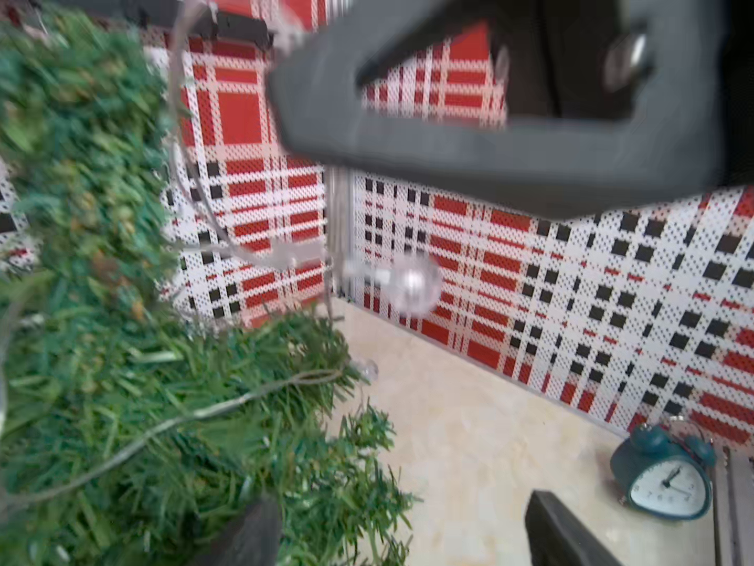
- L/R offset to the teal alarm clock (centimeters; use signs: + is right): 29.0
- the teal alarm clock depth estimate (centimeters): 39.7
